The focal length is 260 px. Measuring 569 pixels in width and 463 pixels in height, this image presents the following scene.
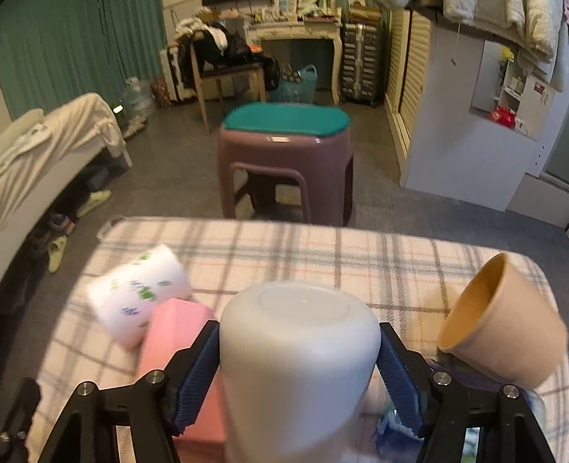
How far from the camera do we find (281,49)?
6.192 feet

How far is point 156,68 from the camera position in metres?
2.42

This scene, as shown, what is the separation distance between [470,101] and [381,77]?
128.1 centimetres

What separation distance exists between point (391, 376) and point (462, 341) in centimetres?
9.0

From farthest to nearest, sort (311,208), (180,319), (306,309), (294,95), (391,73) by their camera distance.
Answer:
(391,73) → (294,95) → (311,208) → (180,319) → (306,309)

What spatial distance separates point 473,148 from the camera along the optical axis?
85.3 cm

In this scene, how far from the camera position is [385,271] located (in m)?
0.23

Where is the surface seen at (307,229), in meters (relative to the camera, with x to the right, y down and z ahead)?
(0.024, -0.003, 0.272)

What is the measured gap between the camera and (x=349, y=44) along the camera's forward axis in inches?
61.32

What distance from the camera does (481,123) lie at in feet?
2.49

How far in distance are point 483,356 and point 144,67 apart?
368.0 centimetres

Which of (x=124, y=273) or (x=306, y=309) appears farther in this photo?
(x=124, y=273)

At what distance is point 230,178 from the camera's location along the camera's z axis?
0.65 m

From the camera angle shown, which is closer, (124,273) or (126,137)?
(124,273)

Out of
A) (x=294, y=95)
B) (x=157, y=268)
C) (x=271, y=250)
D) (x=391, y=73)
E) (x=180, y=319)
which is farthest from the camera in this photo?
(x=391, y=73)

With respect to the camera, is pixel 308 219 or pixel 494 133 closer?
pixel 308 219

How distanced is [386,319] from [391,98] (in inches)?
77.55

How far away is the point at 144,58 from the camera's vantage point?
2.33 metres

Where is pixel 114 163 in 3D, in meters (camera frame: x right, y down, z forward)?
(-1.168, -0.492, 1.476)

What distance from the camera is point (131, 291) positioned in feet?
0.55

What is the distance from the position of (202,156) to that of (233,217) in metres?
0.88

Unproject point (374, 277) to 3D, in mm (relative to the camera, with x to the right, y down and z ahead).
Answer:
(83, 41, 227)

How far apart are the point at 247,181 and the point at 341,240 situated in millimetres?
509
